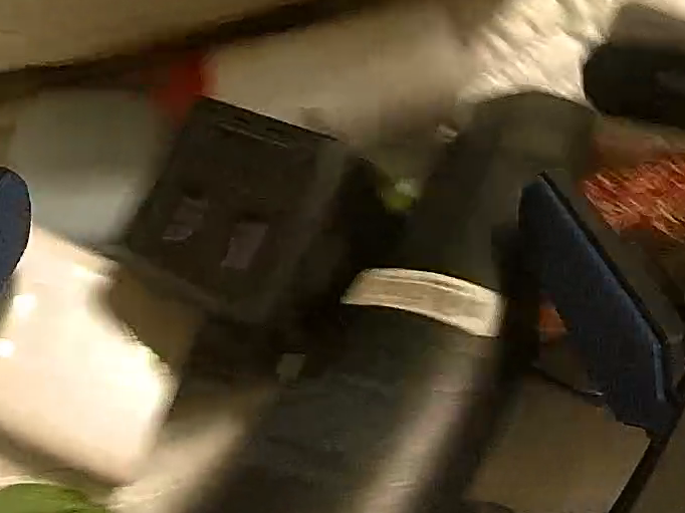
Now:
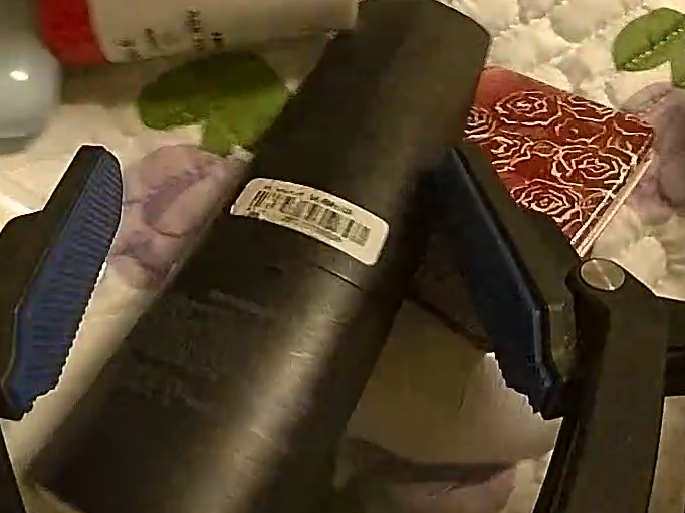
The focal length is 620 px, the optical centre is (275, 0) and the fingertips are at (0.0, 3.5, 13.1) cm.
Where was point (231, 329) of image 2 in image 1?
[350, 405]
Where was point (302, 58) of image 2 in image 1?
[415, 158]
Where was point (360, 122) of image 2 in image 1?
[469, 208]
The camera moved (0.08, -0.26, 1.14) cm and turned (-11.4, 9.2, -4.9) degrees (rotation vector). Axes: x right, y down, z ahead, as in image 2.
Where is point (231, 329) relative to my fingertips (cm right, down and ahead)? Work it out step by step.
In image 1: (350, 405)
Lens distortion: too large to triangulate
Estimated depth ≈ 8.4 cm
Right of the camera ≈ -0.7 cm
Down from the camera ≈ 5.0 cm
Offset = (right, down, depth) − fingertips = (-0.7, 5.0, 8.4) − (0.0, 3.5, 13.1) = (-0.7, 1.5, -4.7) cm
If I closed now, would that point be between the fingertips? maybe
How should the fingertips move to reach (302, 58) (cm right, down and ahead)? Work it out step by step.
In image 1: (415, 158)
Lens distortion: too large to triangulate
Estimated depth ≈ 16.1 cm
Right of the camera = (x − centre x) × depth ÷ focal length = (302 − 275) × 16.1 ÷ 620 = 0.7 cm
Down from the camera = (y − centre y) × depth ÷ focal length = (58 − 0) × 16.1 ÷ 620 = 1.5 cm
Offset = (right, down, depth) − fingertips = (0.7, 1.5, 16.1) − (0.0, 3.5, 13.1) = (0.7, -2.0, 3.0) cm
If I closed now, would that point be between the fingertips? no
